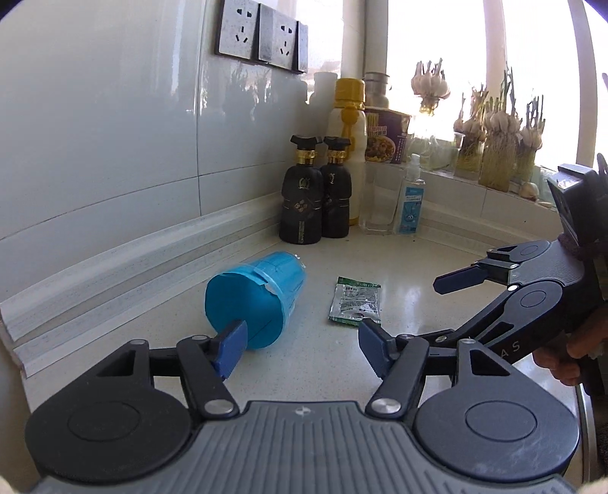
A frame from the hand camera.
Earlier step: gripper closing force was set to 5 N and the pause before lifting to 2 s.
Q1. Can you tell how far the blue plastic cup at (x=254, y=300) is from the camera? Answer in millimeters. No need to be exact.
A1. About 183 millimetres

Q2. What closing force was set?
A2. The closing force was set to 5 N.

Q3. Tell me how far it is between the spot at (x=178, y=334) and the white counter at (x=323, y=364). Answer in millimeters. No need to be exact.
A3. About 127 millimetres

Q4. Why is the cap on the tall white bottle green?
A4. The cap on the tall white bottle isn't green; it's yellow.

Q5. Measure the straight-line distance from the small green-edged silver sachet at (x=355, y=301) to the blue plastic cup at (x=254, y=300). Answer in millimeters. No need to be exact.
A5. About 124 millimetres

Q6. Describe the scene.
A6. A pale counter runs along a tiled wall to a bright window, with a cup and a small sachet lying on it. Bottles stand in the corner, and sprouting bulbs in glass jars line the windowsill. Black gripper jaws fill the foreground, and a hand holds a similar device on the right.

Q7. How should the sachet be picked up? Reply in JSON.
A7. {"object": "sachet", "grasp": "pinch by an edge", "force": "light", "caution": "avoid tearing the packet"}

